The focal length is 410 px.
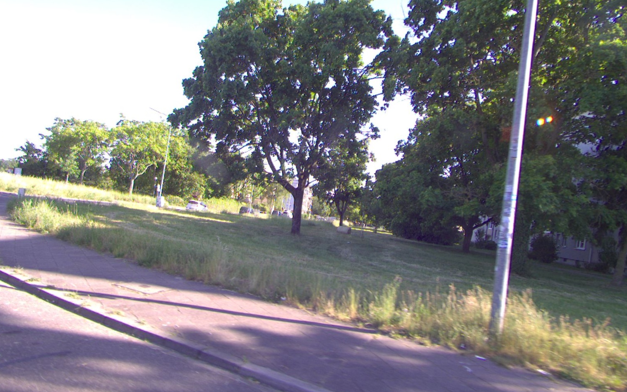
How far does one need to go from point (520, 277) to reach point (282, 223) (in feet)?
78.4

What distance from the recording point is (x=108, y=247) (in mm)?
9005

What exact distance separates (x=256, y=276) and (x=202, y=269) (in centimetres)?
99

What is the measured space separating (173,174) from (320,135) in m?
49.8

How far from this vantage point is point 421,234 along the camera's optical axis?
54538 millimetres

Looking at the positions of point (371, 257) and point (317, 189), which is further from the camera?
point (317, 189)

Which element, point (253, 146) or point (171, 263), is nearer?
point (171, 263)

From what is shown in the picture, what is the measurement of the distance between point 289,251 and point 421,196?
5451 mm

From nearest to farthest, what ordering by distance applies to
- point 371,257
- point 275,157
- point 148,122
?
1. point 371,257
2. point 275,157
3. point 148,122

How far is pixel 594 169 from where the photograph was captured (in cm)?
1639

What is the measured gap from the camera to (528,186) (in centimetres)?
1273

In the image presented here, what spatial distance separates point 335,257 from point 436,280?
408 centimetres

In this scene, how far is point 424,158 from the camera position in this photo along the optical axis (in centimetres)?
1935

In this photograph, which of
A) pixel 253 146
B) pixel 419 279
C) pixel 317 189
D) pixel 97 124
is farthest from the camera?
pixel 97 124

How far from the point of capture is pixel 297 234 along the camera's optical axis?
24.6 metres

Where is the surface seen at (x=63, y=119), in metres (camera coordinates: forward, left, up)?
(63.61, 39.55, 11.69)

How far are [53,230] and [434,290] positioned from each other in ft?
32.8

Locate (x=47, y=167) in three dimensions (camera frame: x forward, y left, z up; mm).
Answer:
(58362, 38861, 4034)

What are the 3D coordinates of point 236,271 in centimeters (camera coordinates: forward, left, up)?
(773, 147, -139)

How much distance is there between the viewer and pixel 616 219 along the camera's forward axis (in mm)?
19642

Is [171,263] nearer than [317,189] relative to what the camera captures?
Yes

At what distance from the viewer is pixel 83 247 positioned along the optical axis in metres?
9.22

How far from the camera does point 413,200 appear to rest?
17.7m
